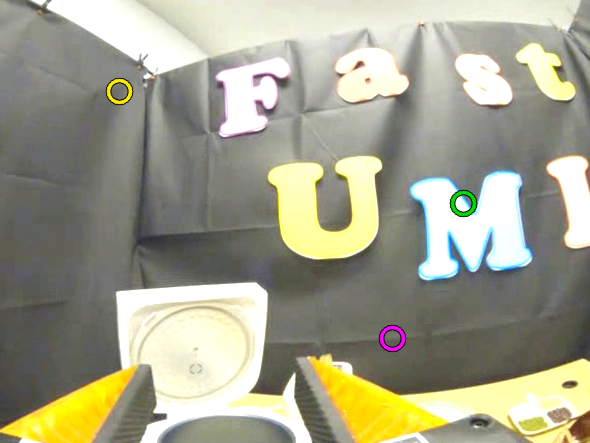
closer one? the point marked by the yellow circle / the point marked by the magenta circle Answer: The point marked by the magenta circle
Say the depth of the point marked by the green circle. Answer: 92.1 centimeters
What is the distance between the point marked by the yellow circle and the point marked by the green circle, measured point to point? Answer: 138.8 centimeters
